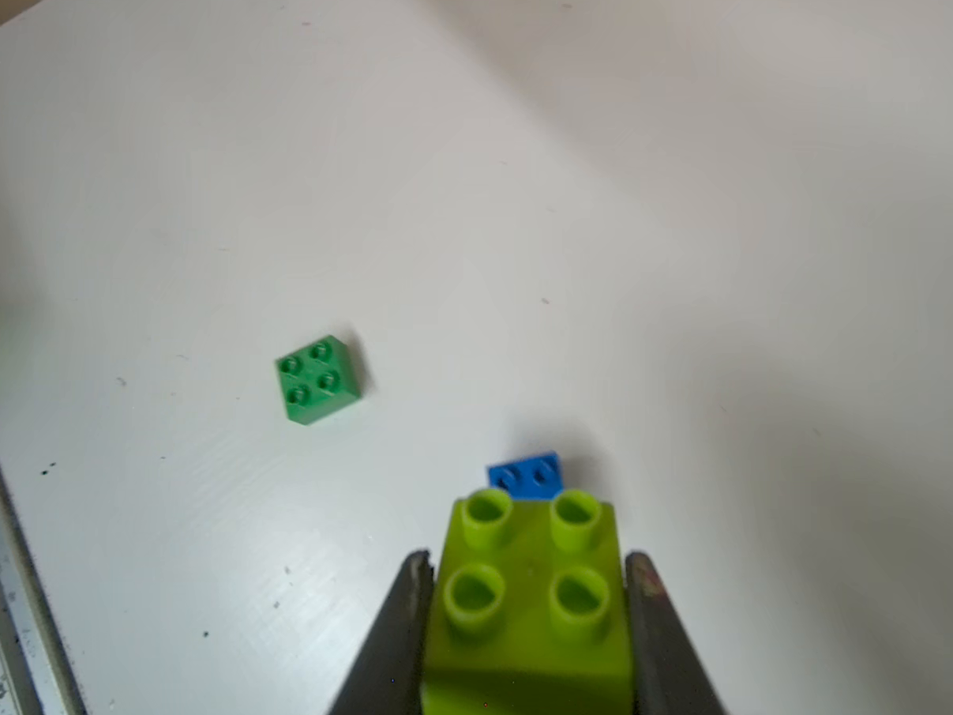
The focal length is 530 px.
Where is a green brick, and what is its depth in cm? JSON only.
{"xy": [527, 684], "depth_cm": 7.7}
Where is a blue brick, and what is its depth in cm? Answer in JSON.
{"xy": [527, 477], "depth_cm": 22.7}
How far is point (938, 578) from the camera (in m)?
0.230
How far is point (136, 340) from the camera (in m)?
0.305
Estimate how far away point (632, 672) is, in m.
0.075
